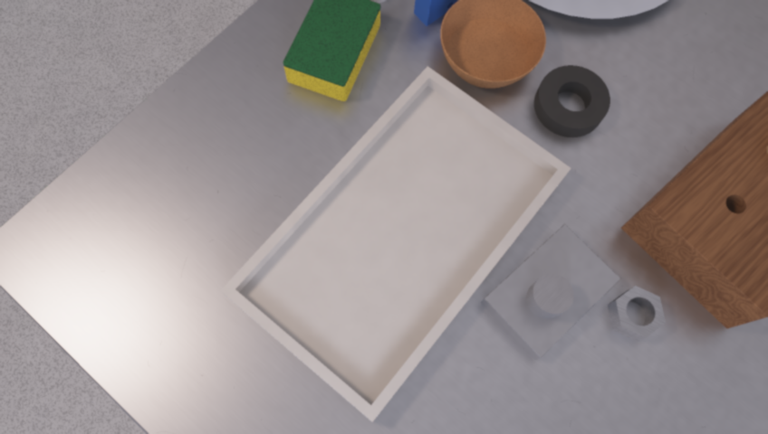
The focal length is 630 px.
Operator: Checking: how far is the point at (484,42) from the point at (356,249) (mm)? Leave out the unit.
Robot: 252
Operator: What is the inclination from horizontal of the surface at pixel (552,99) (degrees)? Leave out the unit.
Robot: 0
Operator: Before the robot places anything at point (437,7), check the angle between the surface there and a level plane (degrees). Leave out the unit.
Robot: 90
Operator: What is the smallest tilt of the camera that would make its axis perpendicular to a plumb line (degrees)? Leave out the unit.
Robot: 71
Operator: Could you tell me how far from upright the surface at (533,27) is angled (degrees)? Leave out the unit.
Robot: 18
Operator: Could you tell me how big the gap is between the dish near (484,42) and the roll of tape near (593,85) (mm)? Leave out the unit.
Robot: 13
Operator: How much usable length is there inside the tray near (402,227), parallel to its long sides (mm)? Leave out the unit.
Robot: 265
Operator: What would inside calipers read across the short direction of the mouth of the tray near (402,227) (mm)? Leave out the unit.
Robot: 148
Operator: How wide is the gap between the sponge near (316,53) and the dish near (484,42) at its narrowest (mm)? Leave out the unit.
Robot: 61
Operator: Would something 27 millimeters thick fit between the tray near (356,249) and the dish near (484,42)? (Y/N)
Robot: N
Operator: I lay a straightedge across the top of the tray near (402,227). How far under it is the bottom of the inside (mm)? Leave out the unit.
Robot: 15
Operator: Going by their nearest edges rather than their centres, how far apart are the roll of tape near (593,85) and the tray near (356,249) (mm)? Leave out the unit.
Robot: 33
